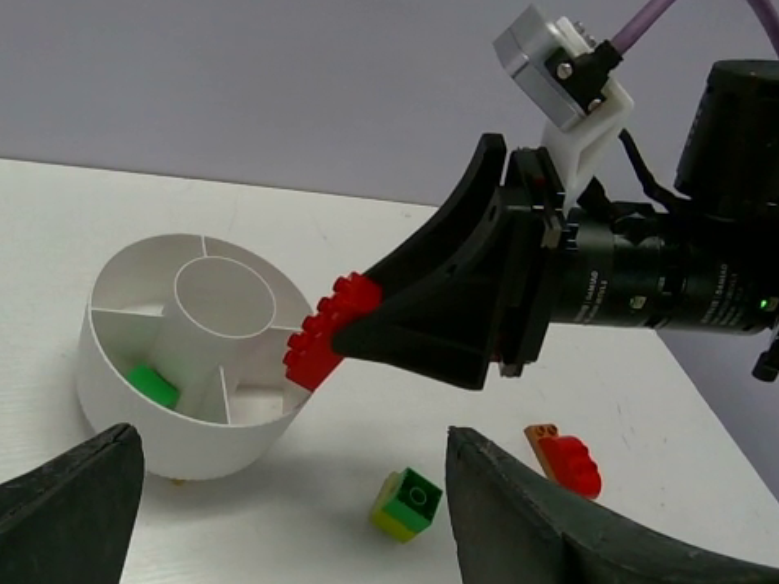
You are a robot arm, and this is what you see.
To reach the green lego located at (147, 377) from the image centre, should the gripper move towards or away from the image's right edge?
a. towards b. away from
Answer: b.
In this photo, which way should my eyes move to go from the green lego located at (147, 377) to the red lego located at (311, 361), left or right?
a. left b. right
Answer: b.
